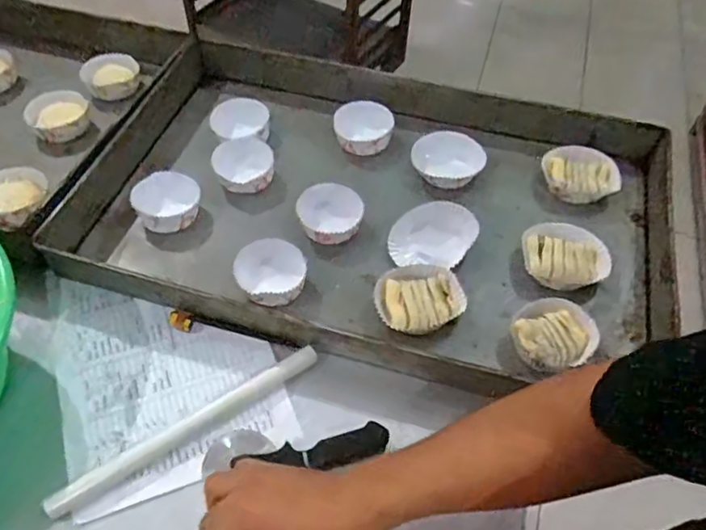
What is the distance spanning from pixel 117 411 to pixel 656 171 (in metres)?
0.682

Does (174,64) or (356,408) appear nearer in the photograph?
(356,408)

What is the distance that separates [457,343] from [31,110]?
0.608 meters

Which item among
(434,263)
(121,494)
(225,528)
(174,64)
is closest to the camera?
(225,528)

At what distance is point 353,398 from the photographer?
575mm

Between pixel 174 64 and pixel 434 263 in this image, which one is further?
pixel 174 64

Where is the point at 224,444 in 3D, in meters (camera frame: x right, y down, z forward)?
(-0.121, 0.168, 0.547)

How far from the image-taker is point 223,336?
2.007 ft

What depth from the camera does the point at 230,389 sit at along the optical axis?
1.891 feet

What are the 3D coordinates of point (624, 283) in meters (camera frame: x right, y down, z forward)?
(0.309, 0.021, 0.666)

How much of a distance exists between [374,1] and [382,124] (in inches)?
50.18

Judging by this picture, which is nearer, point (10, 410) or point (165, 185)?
point (10, 410)

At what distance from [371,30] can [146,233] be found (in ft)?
5.249

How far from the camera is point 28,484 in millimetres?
522

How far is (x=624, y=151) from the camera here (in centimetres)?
74.5

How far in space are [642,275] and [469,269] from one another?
200 millimetres

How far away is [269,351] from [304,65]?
1.376 feet

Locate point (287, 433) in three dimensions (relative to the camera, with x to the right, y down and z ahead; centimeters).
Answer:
(-6.1, 15.9, 55.2)

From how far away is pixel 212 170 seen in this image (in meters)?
0.734

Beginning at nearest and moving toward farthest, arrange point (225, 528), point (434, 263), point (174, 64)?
point (225, 528) → point (434, 263) → point (174, 64)

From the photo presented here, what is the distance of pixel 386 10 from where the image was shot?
1.933 meters

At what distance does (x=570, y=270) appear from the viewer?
0.641m

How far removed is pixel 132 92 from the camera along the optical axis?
803mm
